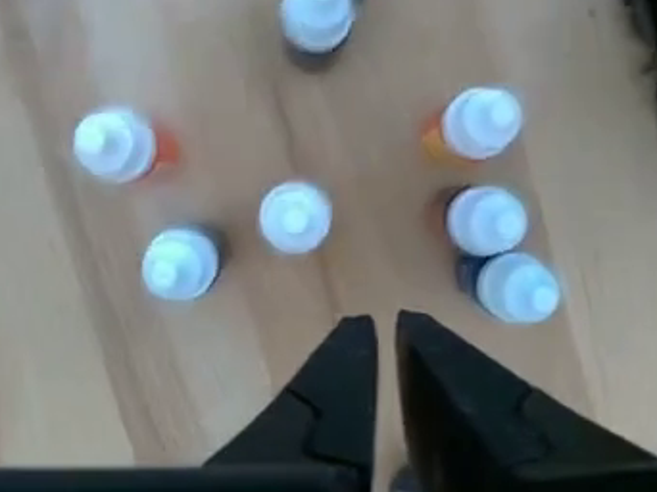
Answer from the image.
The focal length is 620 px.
In reality, the food coloring is 0.7 inches wide.
